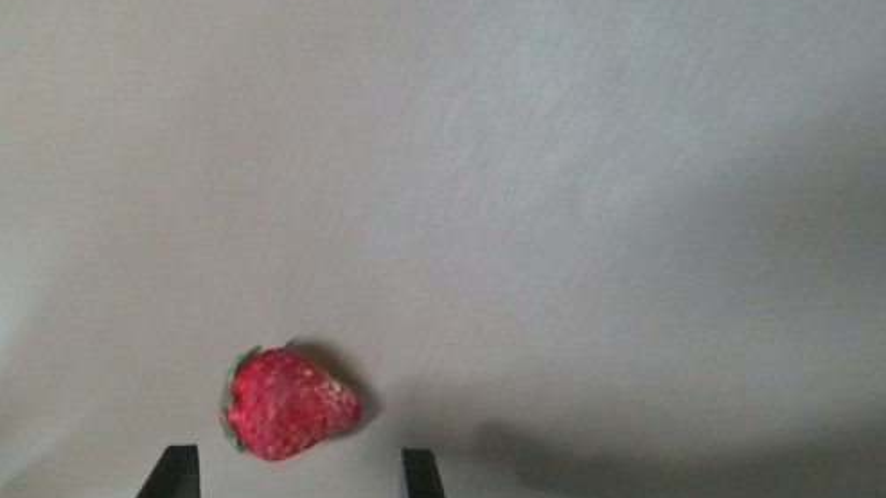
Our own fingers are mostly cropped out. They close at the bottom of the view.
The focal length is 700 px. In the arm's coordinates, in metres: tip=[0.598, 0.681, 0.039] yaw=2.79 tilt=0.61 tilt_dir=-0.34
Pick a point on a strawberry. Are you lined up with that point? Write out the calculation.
Strawberry: at (281, 405)
Where the gripper would land if lowered vertically: (394, 426)
Offset right in the image ≈ -0.020 m
Offset up in the image ≈ 0.011 m
Image right, in the arm's axes = (cos(yaw), sin(yaw)) = (cos(2.79), sin(2.79)) = (-0.939, 0.344)
Image up, in the arm's axes = (-sin(yaw), cos(yaw)) = (-0.344, -0.939)
Move = offset right · image right + offset up · image up = -0.020 · (-0.939, 0.344) + 0.011 · (-0.344, -0.939) = (0.015, -0.017) m
Target = tip + move = (0.598, 0.681) + (0.015, -0.017) = (0.613, 0.664) m
Distance to move = √(0.015² + (-0.017)²) = 0.023 m
Lined up (within 0.02 m)? 0.023 ≥ 0.02, so no
